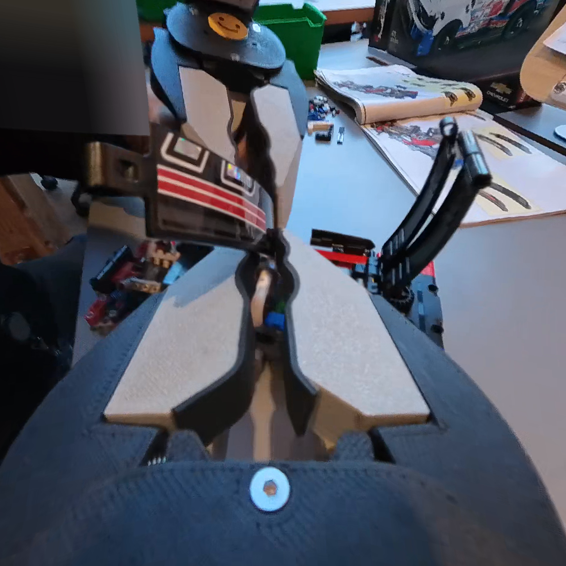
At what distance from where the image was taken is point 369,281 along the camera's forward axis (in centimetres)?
21.4

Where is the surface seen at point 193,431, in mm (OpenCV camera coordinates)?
(-17, 27, 62)

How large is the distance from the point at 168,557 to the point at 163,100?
18.2 centimetres

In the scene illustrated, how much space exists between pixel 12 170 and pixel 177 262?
0.927ft

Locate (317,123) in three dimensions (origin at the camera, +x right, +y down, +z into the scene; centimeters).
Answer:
(5.0, -24.1, 48.3)

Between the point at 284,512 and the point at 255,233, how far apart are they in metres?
0.074

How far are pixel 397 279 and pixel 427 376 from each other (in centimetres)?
12.2

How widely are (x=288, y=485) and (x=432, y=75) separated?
795 mm

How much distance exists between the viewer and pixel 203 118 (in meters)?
0.160

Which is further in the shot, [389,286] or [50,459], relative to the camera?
[389,286]

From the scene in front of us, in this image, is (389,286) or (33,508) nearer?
(33,508)

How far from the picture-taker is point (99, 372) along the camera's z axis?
0.072 m

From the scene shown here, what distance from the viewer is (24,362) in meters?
0.288

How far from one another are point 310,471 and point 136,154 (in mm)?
70

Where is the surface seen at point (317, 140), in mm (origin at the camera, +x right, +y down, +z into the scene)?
(48, -207, 464)

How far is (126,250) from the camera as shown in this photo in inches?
10.32

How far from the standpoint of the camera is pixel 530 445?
20.3cm

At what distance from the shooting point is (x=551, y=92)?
39.2 cm

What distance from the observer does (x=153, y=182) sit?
6.4cm

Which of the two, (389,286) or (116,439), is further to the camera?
(389,286)

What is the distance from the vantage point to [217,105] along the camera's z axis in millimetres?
167
